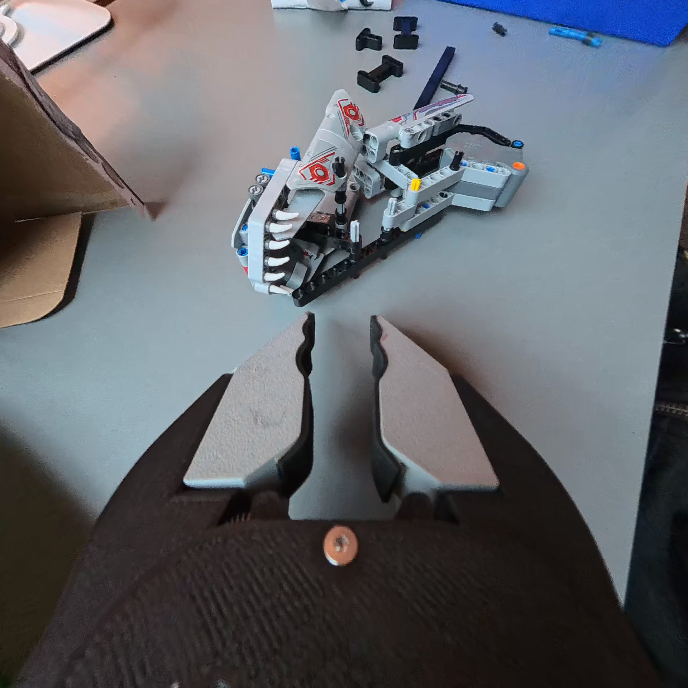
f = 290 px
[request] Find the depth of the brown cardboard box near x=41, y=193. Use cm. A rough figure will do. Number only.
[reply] 19
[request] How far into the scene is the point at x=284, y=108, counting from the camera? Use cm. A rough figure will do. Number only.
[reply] 25
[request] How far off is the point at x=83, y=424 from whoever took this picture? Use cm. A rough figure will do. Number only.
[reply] 16
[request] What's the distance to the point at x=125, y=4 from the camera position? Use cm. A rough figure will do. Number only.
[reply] 32
